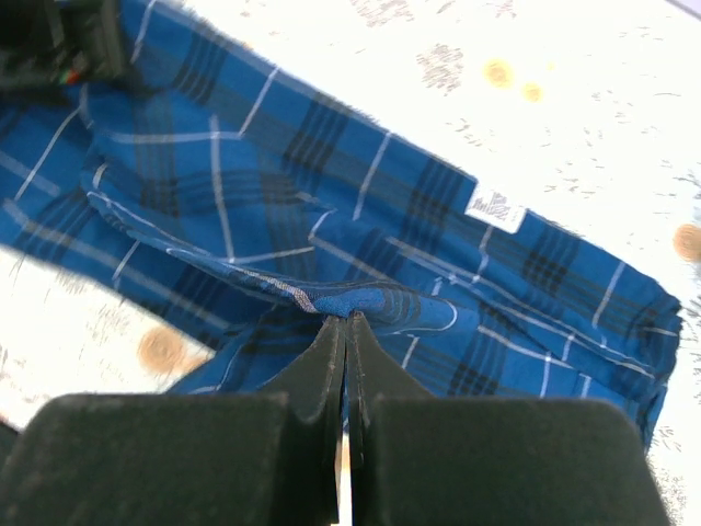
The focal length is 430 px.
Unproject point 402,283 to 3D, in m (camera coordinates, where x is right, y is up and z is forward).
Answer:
(0.045, -0.013, 0.375)

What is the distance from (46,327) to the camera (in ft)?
1.219

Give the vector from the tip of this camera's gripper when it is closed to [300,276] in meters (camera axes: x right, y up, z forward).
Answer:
(-0.041, 0.012, 0.213)

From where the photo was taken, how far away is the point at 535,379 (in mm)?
383

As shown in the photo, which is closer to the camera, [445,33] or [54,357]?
[54,357]

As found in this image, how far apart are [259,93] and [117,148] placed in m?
0.134

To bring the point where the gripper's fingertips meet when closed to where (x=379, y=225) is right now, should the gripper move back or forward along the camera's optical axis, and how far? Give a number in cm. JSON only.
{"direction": "forward", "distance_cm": 24.3}

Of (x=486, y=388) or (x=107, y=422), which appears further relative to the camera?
(x=486, y=388)

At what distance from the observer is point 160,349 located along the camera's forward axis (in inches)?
14.83

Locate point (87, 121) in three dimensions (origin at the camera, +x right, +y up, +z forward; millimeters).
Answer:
(-227, 126, 366)

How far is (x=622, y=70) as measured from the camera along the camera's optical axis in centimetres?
45.7

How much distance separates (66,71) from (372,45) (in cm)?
27.7

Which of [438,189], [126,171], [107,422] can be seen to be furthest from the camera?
[438,189]

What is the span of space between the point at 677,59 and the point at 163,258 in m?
0.568

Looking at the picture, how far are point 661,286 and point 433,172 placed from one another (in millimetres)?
236

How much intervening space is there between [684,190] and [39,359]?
25.19 inches

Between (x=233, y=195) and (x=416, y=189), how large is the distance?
168mm

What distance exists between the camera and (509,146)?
43.3 centimetres

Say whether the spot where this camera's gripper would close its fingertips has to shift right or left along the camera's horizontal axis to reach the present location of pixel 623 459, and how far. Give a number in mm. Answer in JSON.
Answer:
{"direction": "right", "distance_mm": 21}

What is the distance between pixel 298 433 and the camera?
1.74 inches

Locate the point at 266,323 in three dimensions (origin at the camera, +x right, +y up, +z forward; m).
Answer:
(-0.071, -0.047, 0.363)

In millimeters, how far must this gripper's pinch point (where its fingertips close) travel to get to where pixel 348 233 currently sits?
232

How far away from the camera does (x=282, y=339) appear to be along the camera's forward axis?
0.357 meters

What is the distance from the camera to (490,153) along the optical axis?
43.0 cm

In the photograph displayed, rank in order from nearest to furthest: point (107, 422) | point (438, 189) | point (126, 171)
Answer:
point (107, 422) < point (126, 171) < point (438, 189)

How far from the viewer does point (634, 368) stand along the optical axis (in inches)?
14.68
